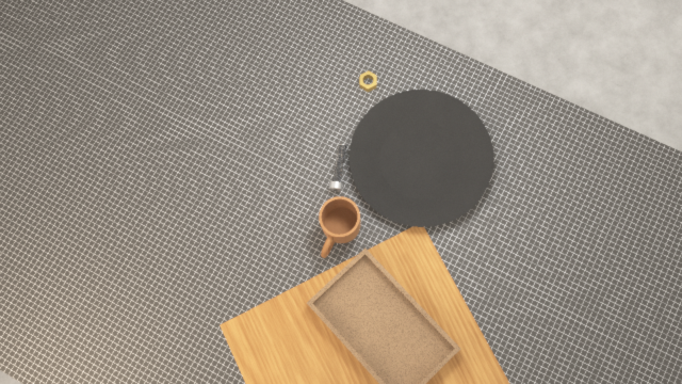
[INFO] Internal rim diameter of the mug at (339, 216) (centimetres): 6
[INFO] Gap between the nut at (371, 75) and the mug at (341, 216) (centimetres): 23
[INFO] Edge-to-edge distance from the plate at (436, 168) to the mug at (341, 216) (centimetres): 2
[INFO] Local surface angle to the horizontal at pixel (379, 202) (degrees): 20
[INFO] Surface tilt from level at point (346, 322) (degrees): 0
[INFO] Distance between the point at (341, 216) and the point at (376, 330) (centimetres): 21
